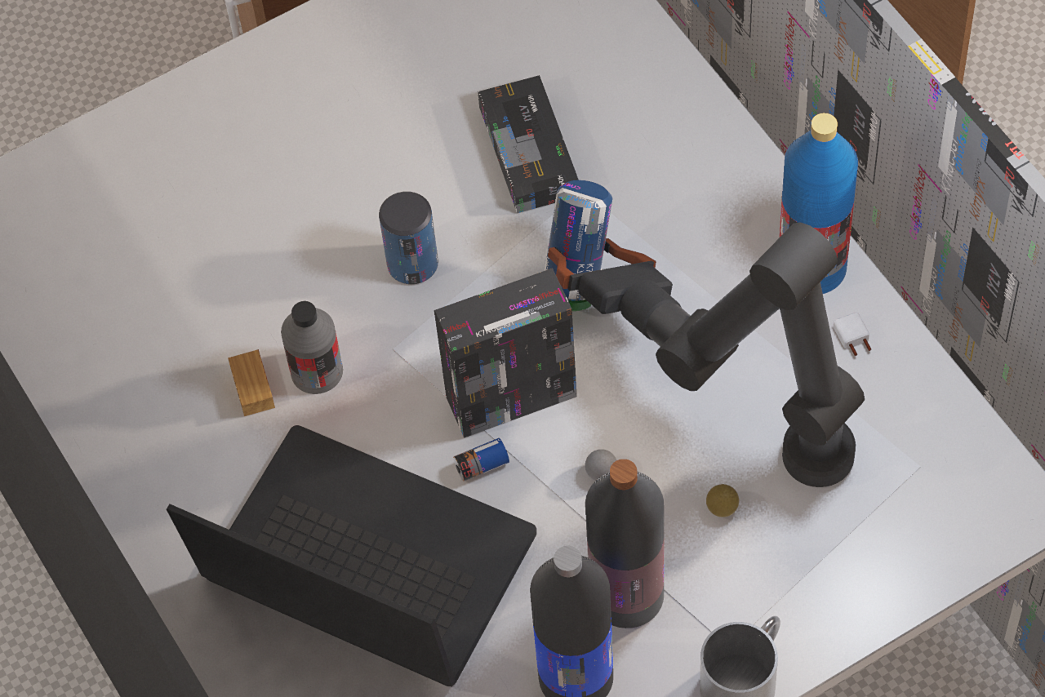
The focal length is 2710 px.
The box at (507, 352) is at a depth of 3.20 m.
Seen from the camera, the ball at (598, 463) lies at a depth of 3.26 m.
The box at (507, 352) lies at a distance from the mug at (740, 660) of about 0.45 m.
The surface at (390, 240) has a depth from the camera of 3.37 m.
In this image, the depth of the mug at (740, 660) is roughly 3.16 m.
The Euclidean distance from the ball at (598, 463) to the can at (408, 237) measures 0.37 m.
